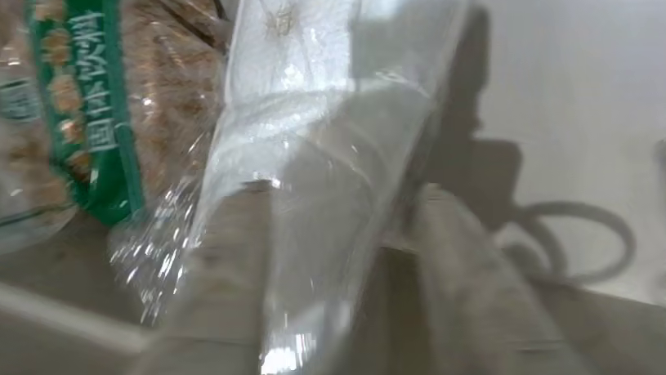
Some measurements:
Operator: please estimate depth for the point at (128, 48)
Give it in m.
Robot: 0.291
Operator: What's the range from the camera to the point at (89, 112) (m)?
Robot: 0.297
Operator: How far away does the point at (70, 329) sit from the point where this was shot (m)?
Robot: 0.259
Operator: the camera and the point at (520, 85) less than 0.6 m apart? Answer yes or no.
Robot: Yes.
Operator: What's the z-distance of the point at (469, 180) from the camera (m)?
Robot: 0.324
Operator: please estimate depth for the point at (38, 316)
Give it in m.
Robot: 0.265
